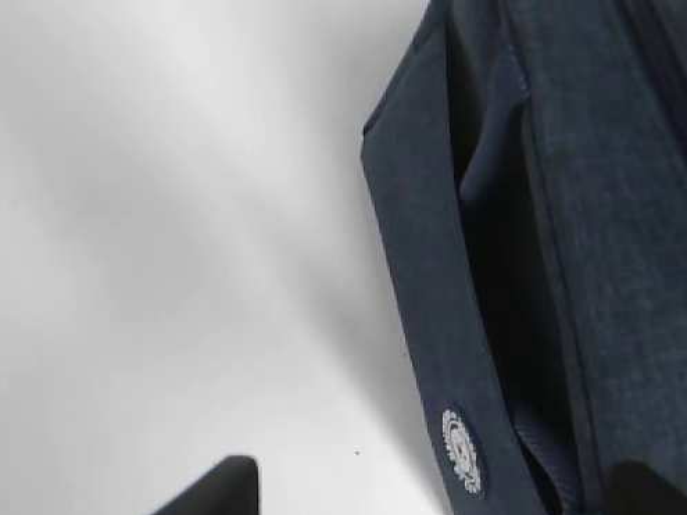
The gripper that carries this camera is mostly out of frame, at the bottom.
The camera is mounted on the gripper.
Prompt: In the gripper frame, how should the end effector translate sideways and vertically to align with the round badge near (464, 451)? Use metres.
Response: 0.011 metres right; 0.044 metres down.

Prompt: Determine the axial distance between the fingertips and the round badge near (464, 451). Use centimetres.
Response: 8.7 centimetres.

